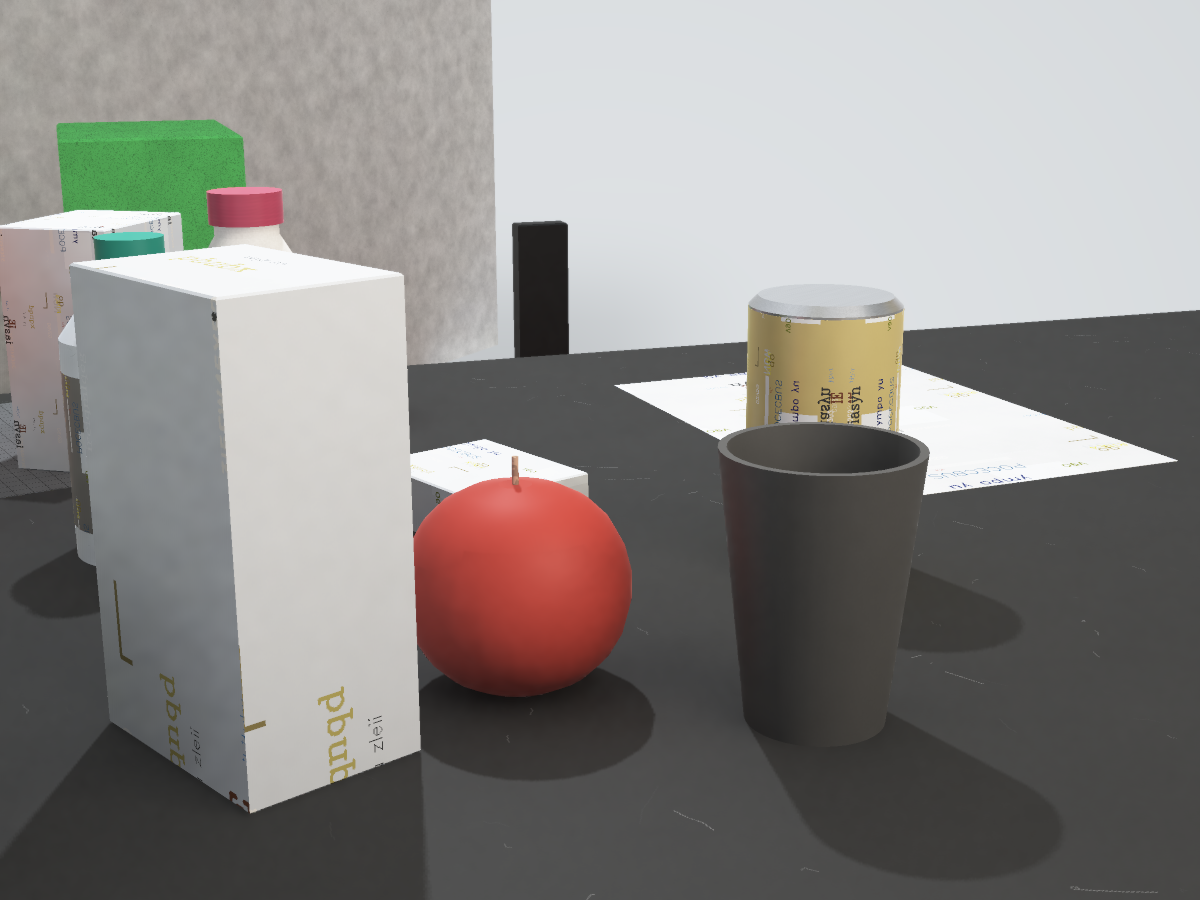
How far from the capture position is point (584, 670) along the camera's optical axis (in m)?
0.567

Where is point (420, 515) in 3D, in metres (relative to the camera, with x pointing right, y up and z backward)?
(-0.085, -0.031, -0.762)

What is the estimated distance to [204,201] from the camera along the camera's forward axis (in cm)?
248.0

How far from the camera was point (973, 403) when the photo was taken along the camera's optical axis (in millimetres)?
1020

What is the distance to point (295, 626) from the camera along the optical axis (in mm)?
495

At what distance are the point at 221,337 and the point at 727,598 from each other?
29.0cm

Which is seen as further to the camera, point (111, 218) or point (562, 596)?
point (111, 218)

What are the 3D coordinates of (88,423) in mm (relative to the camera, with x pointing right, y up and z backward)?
(-169, 9, -532)

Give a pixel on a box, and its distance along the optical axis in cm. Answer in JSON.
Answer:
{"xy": [252, 512], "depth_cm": 47.7}

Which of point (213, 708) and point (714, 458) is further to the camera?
point (714, 458)

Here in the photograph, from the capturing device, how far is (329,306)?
18.96 inches

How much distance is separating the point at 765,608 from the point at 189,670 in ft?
0.611

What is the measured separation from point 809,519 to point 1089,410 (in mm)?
545

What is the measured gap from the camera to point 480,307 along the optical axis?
5909 mm

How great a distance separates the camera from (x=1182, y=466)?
2.877 ft

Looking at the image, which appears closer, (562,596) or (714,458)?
(562,596)

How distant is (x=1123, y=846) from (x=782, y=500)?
145mm

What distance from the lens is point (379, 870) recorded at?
1.525 ft
